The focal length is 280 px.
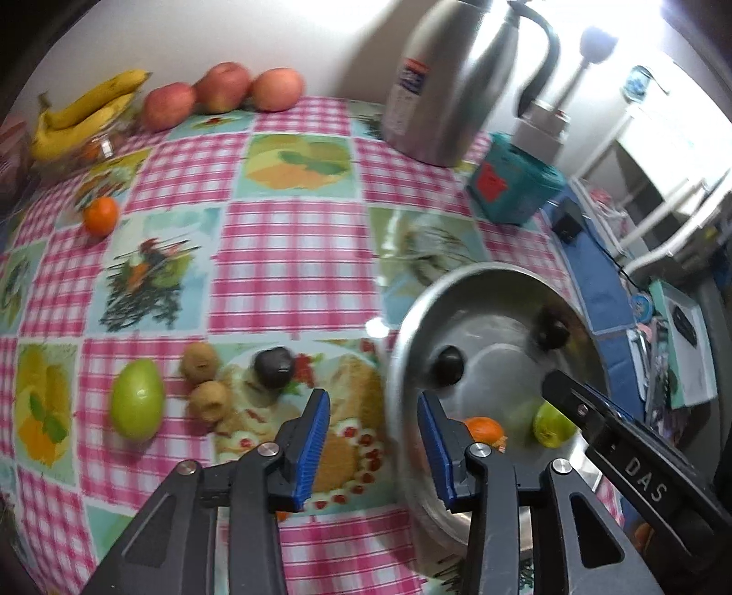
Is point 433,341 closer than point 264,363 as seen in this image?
No

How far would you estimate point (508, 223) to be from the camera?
0.28 metres

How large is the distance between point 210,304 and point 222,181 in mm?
131

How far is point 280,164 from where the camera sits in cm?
23.8

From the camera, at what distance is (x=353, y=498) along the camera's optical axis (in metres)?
0.15

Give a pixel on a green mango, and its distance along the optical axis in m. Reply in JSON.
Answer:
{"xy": [137, 405], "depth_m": 0.110}

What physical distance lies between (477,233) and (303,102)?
307 millimetres

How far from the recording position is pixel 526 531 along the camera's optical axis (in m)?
0.14

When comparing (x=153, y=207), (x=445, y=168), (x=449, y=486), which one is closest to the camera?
(x=449, y=486)

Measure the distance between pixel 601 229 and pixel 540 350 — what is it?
43.3 cm

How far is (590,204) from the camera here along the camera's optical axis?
0.43 m

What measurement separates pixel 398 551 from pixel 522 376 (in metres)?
0.17

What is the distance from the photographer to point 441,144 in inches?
10.88

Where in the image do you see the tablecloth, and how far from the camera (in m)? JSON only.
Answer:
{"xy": [293, 256], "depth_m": 0.203}

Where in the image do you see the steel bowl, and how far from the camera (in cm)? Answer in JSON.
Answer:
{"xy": [398, 348], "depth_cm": 16.1}

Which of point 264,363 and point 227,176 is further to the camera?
point 227,176

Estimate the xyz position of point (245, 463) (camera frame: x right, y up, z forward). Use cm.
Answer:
(-3.5, -4.0, 6.6)

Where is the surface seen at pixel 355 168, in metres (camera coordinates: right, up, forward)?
(-0.016, 0.159, 0.259)

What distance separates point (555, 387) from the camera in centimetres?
13.4

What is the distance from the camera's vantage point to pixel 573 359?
0.23 metres
